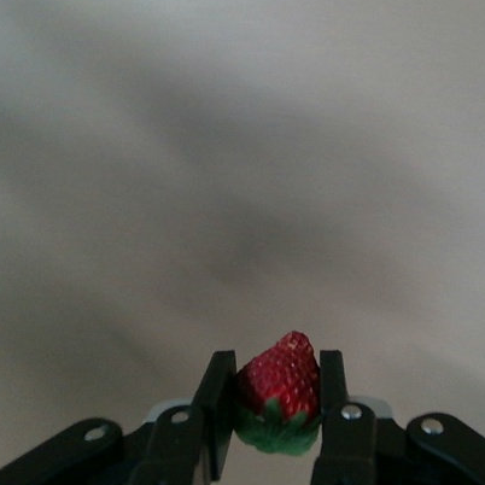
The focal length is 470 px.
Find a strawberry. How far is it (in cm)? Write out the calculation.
Pixel: (276, 387)
Edge pixels: (276, 343), (276, 451)
Apparent size = 451 - 343 = 108 px
Actual size ≈ 3.2 cm
Distance from the camera = focal length * actual size / apparent size = 470 * 3.2 / 108 = 13.9 cm
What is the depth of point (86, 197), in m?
0.292
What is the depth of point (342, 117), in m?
0.249
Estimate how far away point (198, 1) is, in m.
0.268
